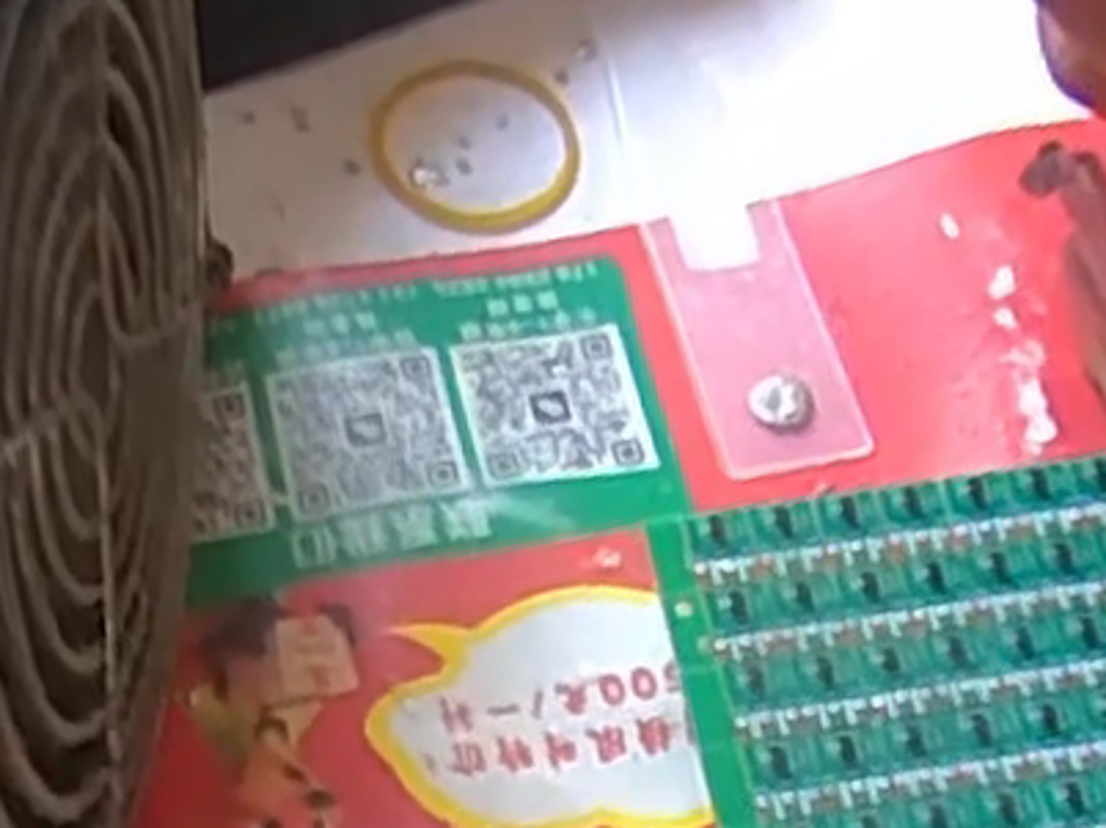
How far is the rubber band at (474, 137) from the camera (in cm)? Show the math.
Edge pixels: (366, 151), (584, 152)
Actual size ≈ 3.2 cm
Size in the image = sqrt((584 - 366)^2 + (152 - 151)^2) = 218 px
Focal length ≈ 1850 px
Distance from the camera = focal length * actual size / size in the image = 1850 * 3.2 / 218 = 27.2 cm
